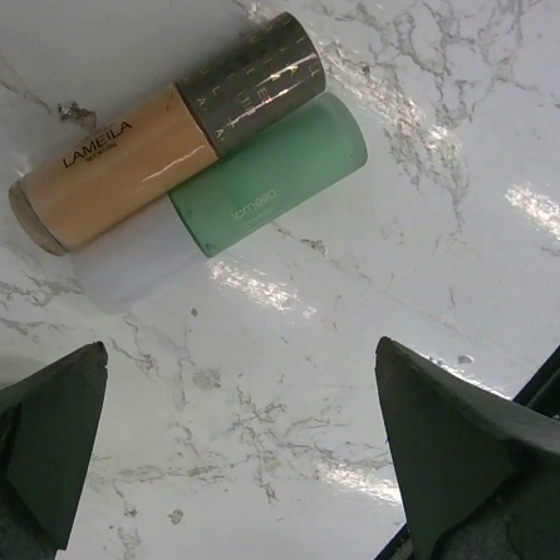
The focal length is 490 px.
Question: Left or right: which lateral move takes the gripper away from the marble?
(A) left
(B) right
Answer: A

Question: To bring the marble to the mint-green tube, should the robot move it toward the left or the right side of the image?
(A) left
(B) right
Answer: A

